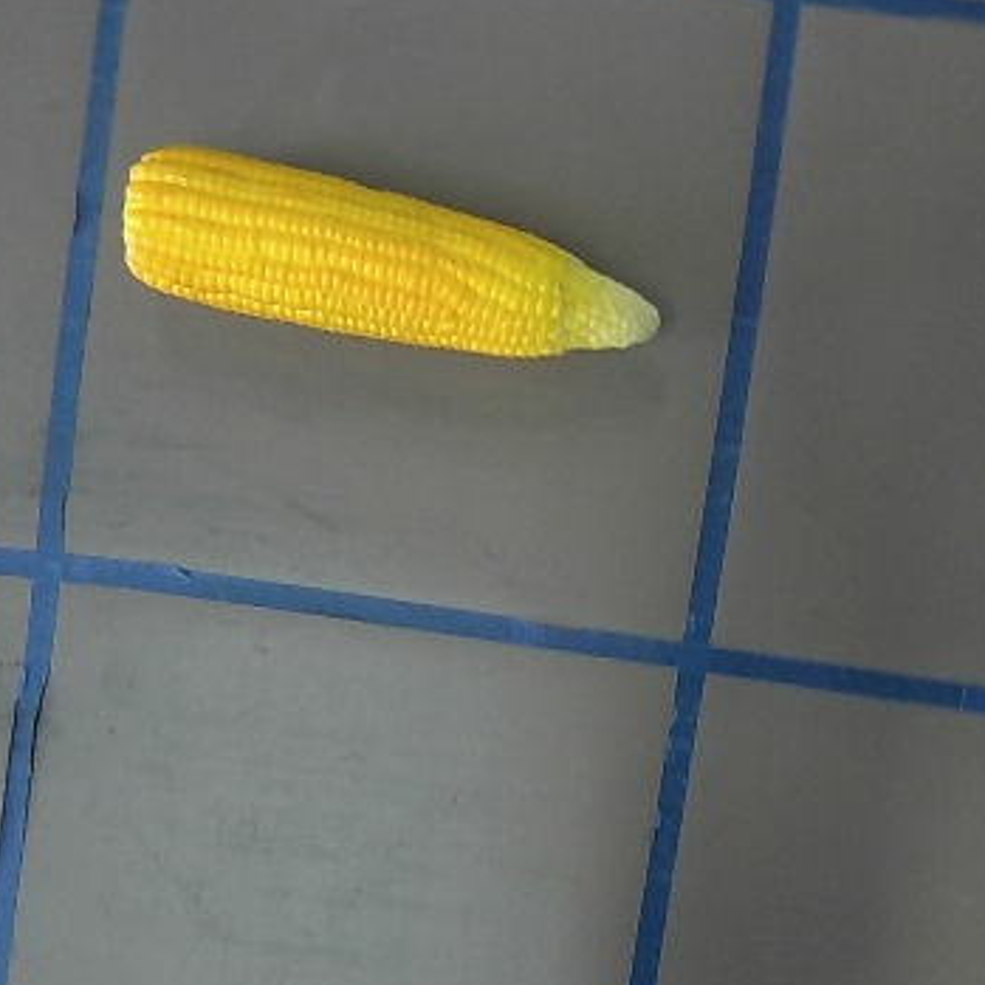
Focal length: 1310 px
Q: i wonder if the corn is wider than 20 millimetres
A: Yes.
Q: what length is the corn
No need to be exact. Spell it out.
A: One hundred eighty-three millimetres.
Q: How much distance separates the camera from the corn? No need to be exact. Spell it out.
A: Four hundred thirty-one millimetres.
